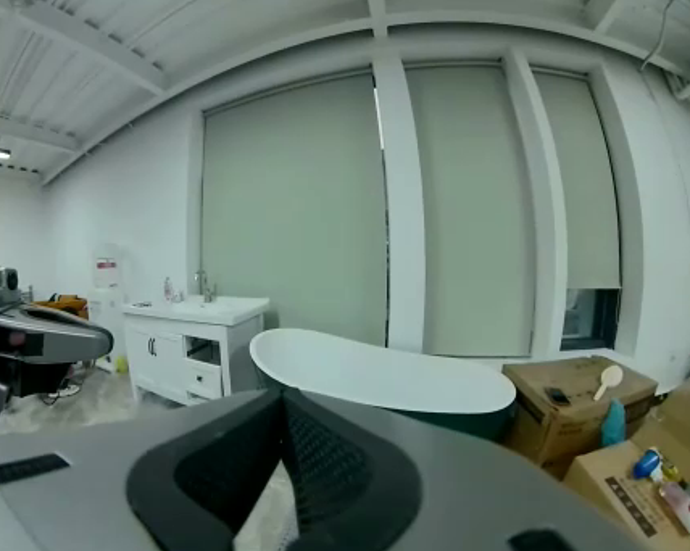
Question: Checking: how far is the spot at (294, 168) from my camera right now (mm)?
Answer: I'd say 1703 mm.

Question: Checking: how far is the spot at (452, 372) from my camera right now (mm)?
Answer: I'd say 1318 mm.

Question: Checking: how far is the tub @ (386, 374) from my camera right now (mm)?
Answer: I'd say 1404 mm.

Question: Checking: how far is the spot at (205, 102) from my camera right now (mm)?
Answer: I'd say 1665 mm.

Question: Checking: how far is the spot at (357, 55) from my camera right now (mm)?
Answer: I'd say 1439 mm.

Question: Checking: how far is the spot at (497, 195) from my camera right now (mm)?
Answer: I'd say 1531 mm.

